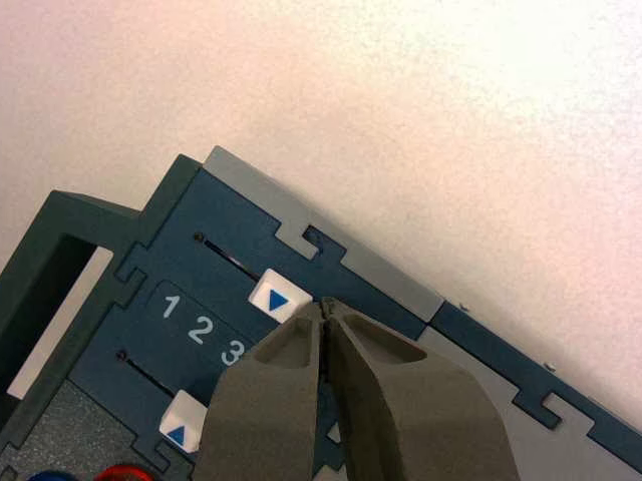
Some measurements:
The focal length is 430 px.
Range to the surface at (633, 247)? 226 mm.
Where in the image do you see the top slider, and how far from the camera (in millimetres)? (280, 297), 151 mm
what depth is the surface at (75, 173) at 249 mm.
